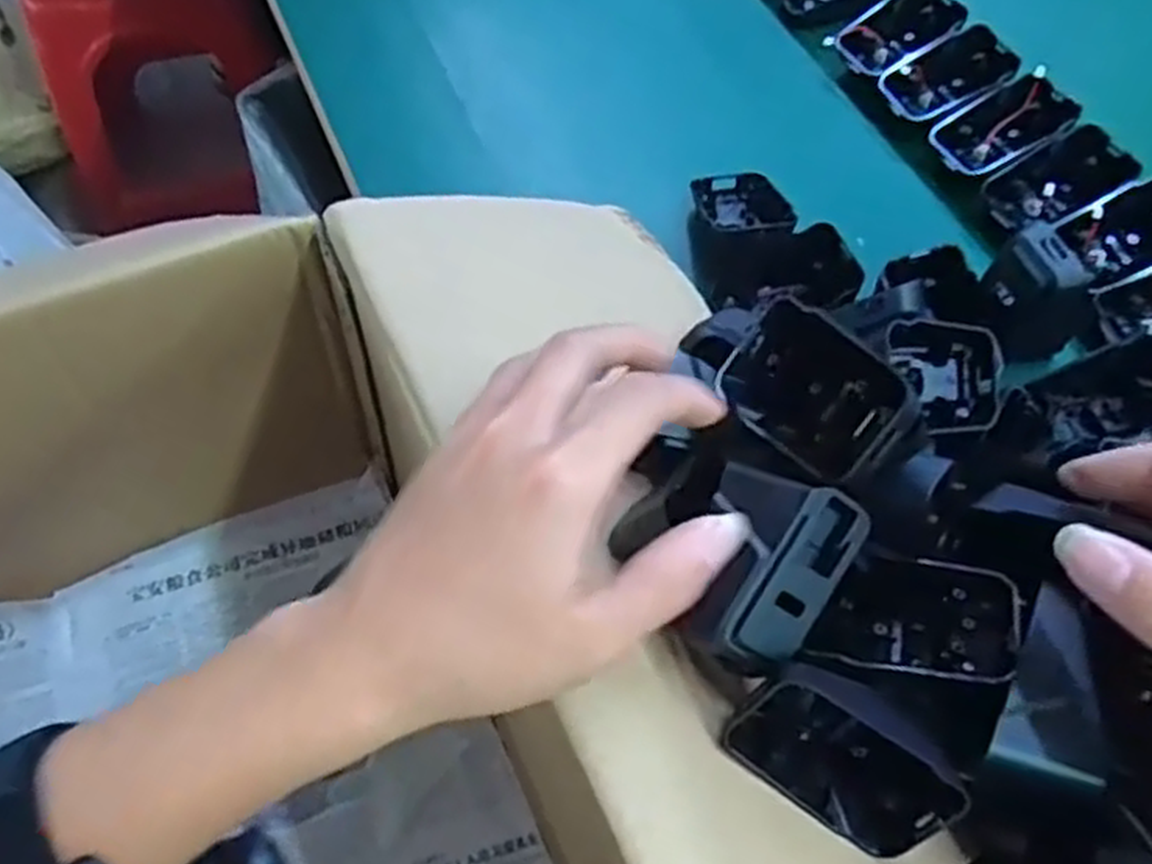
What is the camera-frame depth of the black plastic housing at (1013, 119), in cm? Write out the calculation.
Edges: (944, 167), (1069, 97)
Actual size across the line of sight ≈ 8.0 cm
Size in pixels = √((1069 − 944)² + (167 − 97)²) = 143 px
Focal length ≈ 940 px
Distance = focal length × actual size ÷ size in pixels = 940 × 8.0 ÷ 143 = 52.6 cm
